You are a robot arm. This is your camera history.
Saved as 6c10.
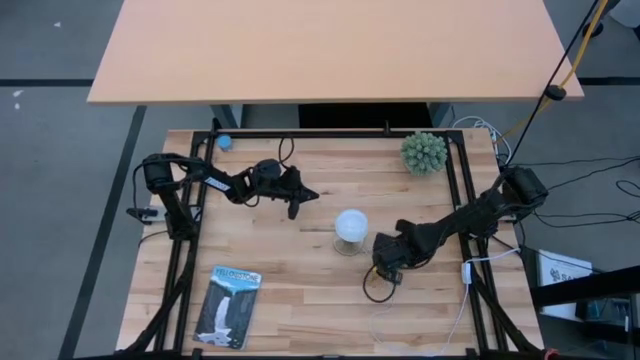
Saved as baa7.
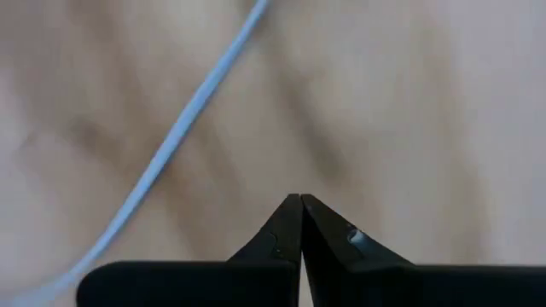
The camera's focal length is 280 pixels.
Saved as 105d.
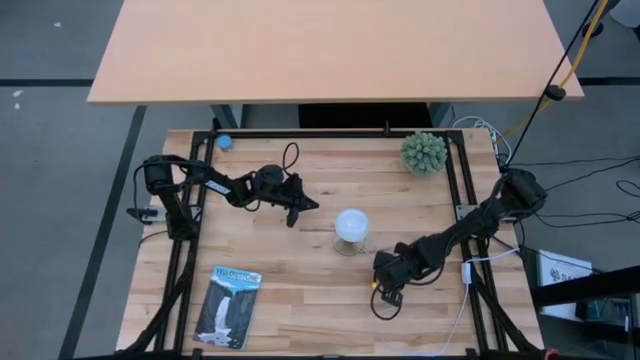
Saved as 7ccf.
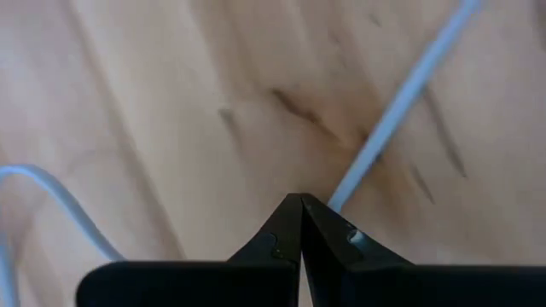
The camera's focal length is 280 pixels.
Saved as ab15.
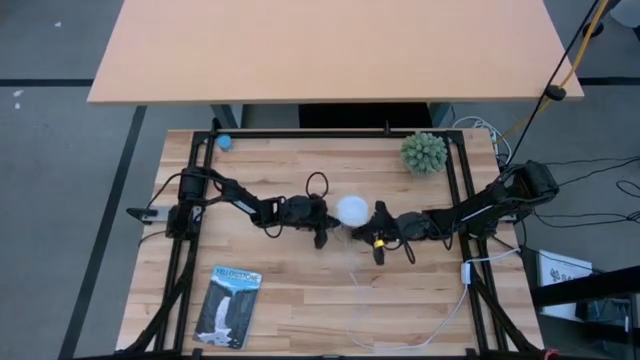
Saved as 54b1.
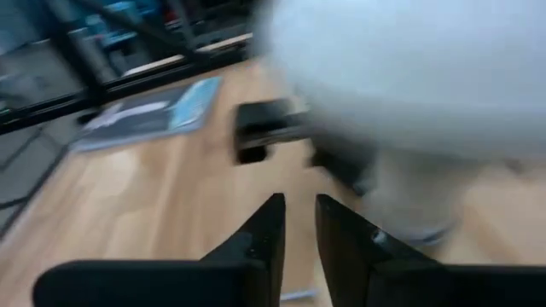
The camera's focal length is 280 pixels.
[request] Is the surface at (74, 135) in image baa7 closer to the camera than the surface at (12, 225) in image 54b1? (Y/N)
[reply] Y
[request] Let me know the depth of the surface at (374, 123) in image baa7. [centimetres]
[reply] 11.4
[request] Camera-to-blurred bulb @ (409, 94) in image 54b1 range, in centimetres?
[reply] 7.9
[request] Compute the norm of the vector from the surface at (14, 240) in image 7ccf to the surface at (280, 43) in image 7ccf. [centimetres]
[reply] 14.9
